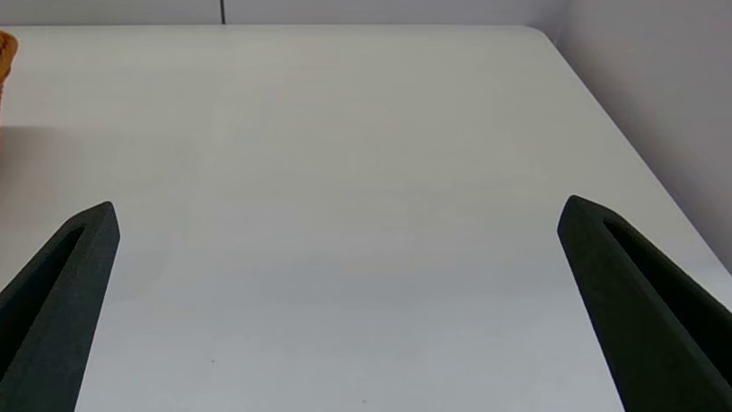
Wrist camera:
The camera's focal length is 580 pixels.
Measure the straight-line distance from the surface at <657, 219> to the surface at <382, 389>. Roughly is fine. Tell me briefly. Just about 0.26 m.
Estimate the distance that separates the surface at <106, 147> and the surface at <386, 99>. Roughly is fine. Tell me briefly. About 0.27 m apart.
Range to the surface at <386, 99>? Roughly is fine. Tell me briefly. It's roughly 0.59 m from the lens.
The surface at <657, 219> further away than the surface at <382, 389>? Yes.
whats closer to the camera the surface at <650, 5> or the surface at <106, 147>
Tell me briefly. Pretty sure it's the surface at <106, 147>.
Depth of the surface at <525, 346> from the viewer? Roughly is fine. Tell me briefly. I'd say 0.35 m.
Give the 3D distance separating the surface at <235, 272> and the surface at <525, 346>. Roughly is fine. Tell me briefly. About 0.19 m, straight-line.
What's the camera's distance to the surface at <235, 272>? Roughly is fine. Tell me briefly. Its depth is about 0.38 m.
